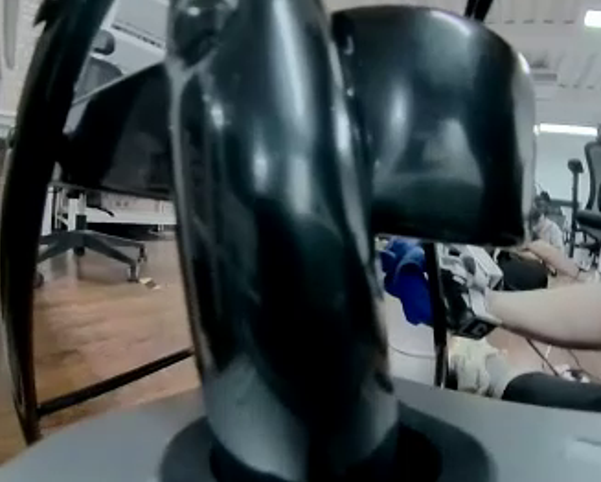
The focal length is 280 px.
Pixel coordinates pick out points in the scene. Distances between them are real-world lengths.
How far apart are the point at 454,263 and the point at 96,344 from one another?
30.65 inches

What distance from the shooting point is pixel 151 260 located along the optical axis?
143.7cm

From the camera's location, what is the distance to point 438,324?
1.362ft

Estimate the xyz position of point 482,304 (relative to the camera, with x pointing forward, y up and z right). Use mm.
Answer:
(385, -103, 286)

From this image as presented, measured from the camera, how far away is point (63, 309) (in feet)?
2.213

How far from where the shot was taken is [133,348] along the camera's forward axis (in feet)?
1.909

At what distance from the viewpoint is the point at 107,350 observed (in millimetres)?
547

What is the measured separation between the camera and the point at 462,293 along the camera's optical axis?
0.401 meters

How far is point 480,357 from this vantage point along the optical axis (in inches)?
19.50

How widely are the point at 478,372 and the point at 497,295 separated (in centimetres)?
16.9

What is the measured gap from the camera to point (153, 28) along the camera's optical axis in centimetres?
193.7

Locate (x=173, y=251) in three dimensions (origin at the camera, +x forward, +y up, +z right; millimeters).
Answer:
(1762, -72, -843)

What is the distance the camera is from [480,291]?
399 millimetres

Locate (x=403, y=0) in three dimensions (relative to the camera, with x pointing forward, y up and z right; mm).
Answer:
(2484, 2823, 1194)
